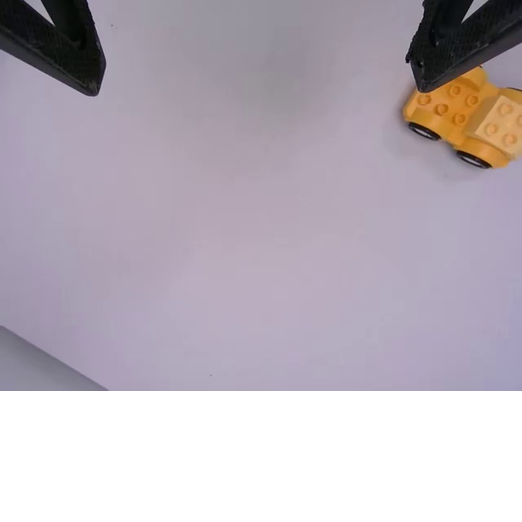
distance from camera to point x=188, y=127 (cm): 29.0
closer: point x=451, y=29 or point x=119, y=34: point x=451, y=29
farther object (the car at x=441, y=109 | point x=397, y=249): point x=397, y=249
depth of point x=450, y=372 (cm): 31.6
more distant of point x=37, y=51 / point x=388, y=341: point x=388, y=341
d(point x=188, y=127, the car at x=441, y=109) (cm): 21.1
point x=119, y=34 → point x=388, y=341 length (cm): 38.5
